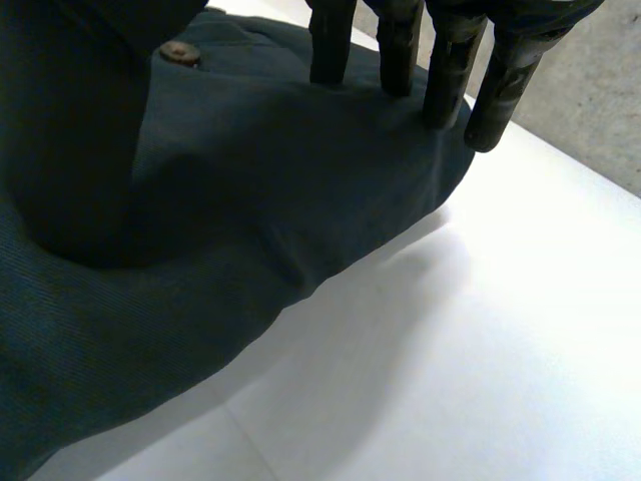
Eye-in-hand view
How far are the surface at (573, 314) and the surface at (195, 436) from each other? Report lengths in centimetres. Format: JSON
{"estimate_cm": 30.4}
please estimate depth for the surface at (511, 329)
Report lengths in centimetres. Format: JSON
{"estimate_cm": 30.2}
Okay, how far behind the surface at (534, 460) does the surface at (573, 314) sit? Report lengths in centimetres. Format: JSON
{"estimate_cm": 8.0}
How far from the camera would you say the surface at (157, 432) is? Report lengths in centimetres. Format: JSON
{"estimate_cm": 21.2}
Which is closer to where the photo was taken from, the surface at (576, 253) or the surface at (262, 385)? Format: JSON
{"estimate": "surface at (262, 385)"}
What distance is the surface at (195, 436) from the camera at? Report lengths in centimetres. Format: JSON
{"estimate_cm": 21.5}
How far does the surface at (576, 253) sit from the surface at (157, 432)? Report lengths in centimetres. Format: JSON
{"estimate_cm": 38.2}
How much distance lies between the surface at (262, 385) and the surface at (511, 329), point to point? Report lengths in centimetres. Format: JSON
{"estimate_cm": 19.4}
